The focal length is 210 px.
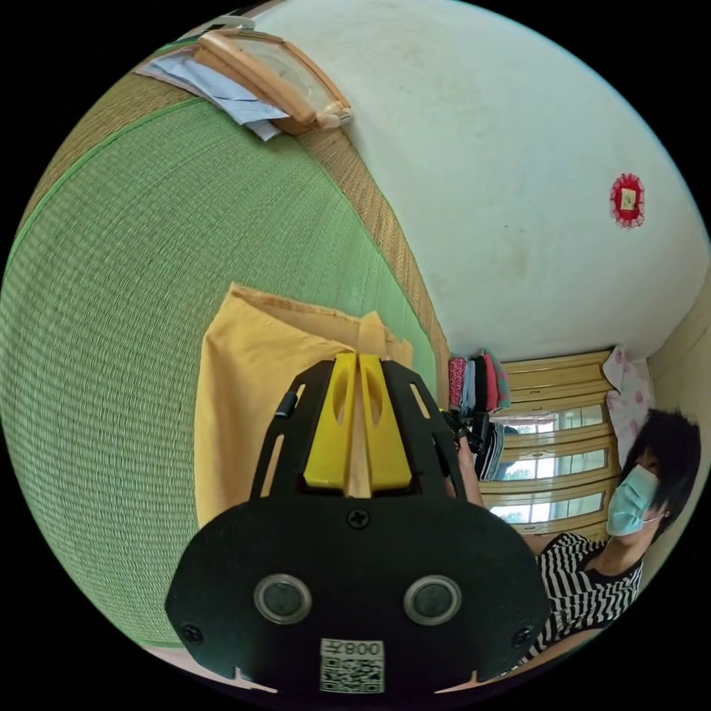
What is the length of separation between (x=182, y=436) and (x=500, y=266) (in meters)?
1.000

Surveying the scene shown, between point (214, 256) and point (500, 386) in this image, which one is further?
point (500, 386)

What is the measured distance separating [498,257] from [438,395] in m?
0.653

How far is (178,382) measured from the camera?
114mm

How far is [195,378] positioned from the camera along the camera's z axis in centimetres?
12.5

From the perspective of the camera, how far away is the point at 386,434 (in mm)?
77

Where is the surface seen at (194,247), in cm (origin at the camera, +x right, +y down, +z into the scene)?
(-13.1, -9.1, 12.1)

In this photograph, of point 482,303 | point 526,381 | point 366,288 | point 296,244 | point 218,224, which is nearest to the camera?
point 218,224

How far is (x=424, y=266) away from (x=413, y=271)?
0.118m

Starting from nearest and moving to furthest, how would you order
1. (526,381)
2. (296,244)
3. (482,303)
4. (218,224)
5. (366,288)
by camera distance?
(218,224) → (296,244) → (366,288) → (482,303) → (526,381)

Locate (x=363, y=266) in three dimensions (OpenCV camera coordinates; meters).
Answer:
(0.010, -0.176, 0.360)

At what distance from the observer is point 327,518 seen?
0.046 meters

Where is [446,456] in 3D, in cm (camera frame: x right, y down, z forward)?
(3.3, 3.5, 6.8)

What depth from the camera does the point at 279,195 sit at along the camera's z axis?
19.5 cm

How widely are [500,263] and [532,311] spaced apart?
0.436 meters

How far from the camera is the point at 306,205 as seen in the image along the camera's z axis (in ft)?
0.774

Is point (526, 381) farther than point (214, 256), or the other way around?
point (526, 381)

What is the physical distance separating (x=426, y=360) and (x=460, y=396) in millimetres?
596

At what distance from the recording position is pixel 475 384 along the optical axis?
116.6 centimetres

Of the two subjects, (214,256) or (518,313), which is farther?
(518,313)

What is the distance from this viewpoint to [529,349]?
1.206m

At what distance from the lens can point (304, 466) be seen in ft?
0.213

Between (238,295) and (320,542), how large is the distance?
17.8 centimetres
